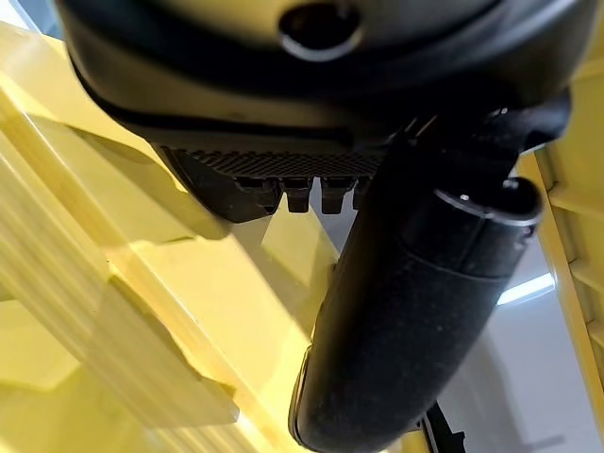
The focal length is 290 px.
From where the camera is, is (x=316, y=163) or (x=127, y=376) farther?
(x=127, y=376)

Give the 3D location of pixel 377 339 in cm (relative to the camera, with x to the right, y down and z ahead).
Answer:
(1.5, 2.4, 6.9)

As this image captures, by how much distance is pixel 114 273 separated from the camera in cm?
12.1

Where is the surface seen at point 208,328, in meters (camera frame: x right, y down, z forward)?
(-0.051, 0.042, 0.139)

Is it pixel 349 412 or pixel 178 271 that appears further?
pixel 178 271

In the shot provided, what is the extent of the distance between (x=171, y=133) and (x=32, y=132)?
8.9 cm

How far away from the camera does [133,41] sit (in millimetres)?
44

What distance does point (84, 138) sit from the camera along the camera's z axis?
5.04 inches

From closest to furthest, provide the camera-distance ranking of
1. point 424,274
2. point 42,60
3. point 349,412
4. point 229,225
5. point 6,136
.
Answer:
point 424,274 → point 349,412 → point 6,136 → point 42,60 → point 229,225

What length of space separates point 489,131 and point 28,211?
15.1 centimetres

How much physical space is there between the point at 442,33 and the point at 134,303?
5.50 inches

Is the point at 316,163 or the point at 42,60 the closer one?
the point at 316,163

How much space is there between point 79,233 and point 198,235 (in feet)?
0.212

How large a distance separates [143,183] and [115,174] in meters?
0.017

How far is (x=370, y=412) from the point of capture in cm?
7.9

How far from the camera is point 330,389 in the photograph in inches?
3.19

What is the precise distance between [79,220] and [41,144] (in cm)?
3.1

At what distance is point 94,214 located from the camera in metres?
0.116

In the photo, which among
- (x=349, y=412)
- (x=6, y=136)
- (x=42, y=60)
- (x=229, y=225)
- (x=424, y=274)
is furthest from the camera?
(x=229, y=225)

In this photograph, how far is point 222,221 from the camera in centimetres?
21.4

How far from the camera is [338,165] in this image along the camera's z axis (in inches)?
3.00

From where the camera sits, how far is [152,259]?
128 mm

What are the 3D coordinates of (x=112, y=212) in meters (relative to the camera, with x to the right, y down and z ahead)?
(-0.085, -0.013, 0.121)
